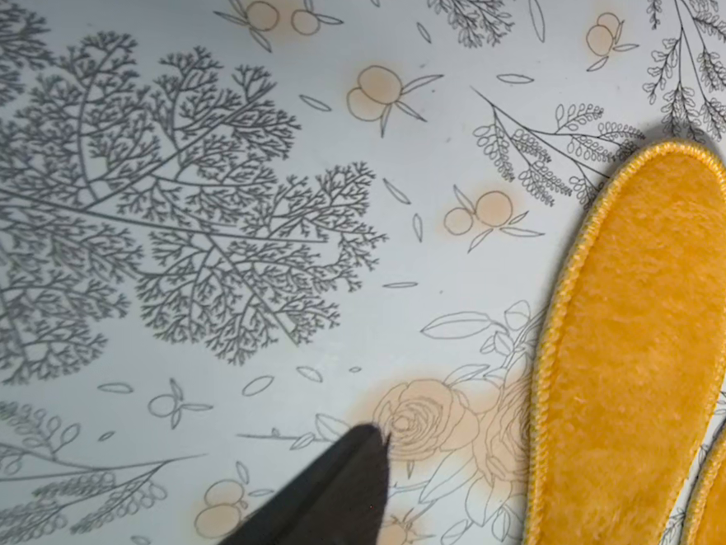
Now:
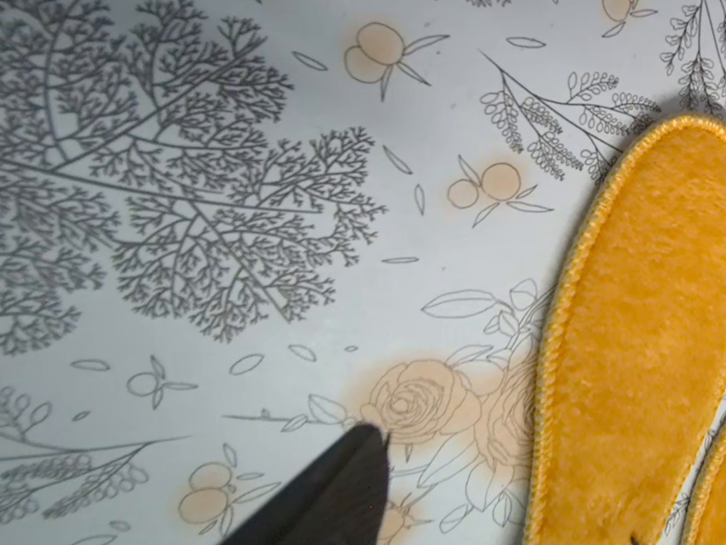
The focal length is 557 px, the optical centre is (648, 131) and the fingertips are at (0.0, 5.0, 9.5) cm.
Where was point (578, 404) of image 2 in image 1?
[572, 420]
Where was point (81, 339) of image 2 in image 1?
[108, 364]
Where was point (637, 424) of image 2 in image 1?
[629, 439]
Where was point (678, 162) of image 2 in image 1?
[662, 185]
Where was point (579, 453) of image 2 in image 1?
[574, 468]
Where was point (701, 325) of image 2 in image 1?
[690, 341]
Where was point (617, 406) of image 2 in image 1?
[610, 422]
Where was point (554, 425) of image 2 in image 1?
[548, 440]
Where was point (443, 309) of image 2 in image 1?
[441, 330]
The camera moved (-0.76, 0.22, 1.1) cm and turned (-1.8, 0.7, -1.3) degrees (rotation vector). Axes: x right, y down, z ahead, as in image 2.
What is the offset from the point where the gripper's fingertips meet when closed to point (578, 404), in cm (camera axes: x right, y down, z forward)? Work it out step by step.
In image 1: (572, 420)
Lens distortion: small
With the camera's turn undone = (572, 420) rotated by (1.8, -0.7, 1.3) degrees = (560, 397)
Parallax in x = 560 - 578 = -18 px
Pixels from centre = 560 - 648 = -88 px
Depth = (focal length * move right - pixels from centre * move ahead) / parallax = (557 * (-0.76) - (-88) * 1.1) / (-18) = (-423.32 - (-96.8)) / (-18) = -326.52 / (-18) = 18.1 cm
Right of the camera ~ -2.3 cm
Down from the camera ~ 8.3 cm
Offset = (right, down, depth) - fingertips = (-2.3, 8.3, 18.1) - (0.0, 5.0, 9.5) = (-2.3, 3.3, 8.6) cm
Is that point where the fingertips would close? no
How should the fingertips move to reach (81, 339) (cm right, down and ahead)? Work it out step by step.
In image 1: (108, 364)
Lens distortion: small
With the camera's turn undone = (108, 364) rotated by (1.8, -0.7, 1.3) degrees = (96, 334)
Parallax in x = 96 - 81 = 15 px
Pixels from centre = 96 - 648 = -552 px
Depth = (focal length * move right - pixels from centre * move ahead) / parallax = (557 * (-0.76) - (-552) * 1.1) / 15 = (-423.32 - (-607.2)) / 15 = 183.88 / 15 = 12.3 cm
Right of the camera ~ -12.6 cm
Down from the camera ~ 4.3 cm
Offset = (right, down, depth) - fingertips = (-12.6, 4.3, 12.3) - (0.0, 5.0, 9.5) = (-12.6, -0.7, 2.8) cm
Is that point where the fingertips would close? no
